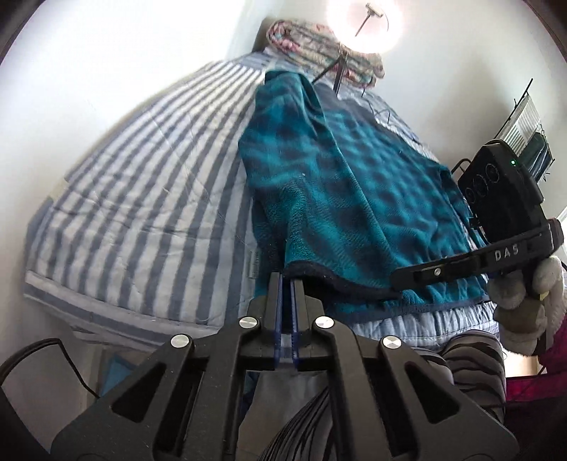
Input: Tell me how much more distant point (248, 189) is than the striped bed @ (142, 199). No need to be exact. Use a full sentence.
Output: Point (248, 189) sits deeper in the scene than the striped bed @ (142, 199), by 6 cm.
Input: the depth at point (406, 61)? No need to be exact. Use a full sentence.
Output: The distance between the camera and point (406, 61) comes out to 127 cm.
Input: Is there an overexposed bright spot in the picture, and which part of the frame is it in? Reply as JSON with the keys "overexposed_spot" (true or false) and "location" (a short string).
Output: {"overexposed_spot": true, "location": "top, right of center"}
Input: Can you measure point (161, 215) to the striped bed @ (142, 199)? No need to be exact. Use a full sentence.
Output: The Euclidean distance from point (161, 215) to the striped bed @ (142, 199) measures 3 cm.
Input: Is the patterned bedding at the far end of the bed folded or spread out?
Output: Folded
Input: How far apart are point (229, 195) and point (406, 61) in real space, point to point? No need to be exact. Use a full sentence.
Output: Point (406, 61) lies at a distance from point (229, 195) of about 207 cm.
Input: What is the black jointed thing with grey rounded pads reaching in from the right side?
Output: It is a robot gripper on another arm.
